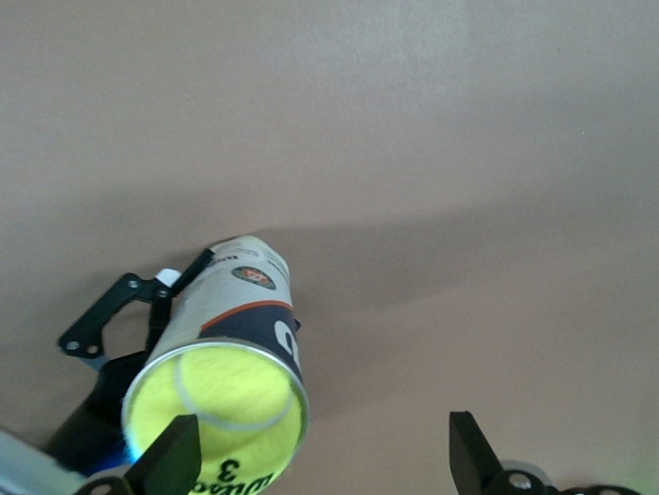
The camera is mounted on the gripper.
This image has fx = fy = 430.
How far does the camera sit from the yellow-green tennis ball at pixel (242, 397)? Answer in cm. Roughly is fine. Answer: Approximately 18cm
Side of the yellow-green tennis ball with respect to the end effector: left or right? Answer: Left
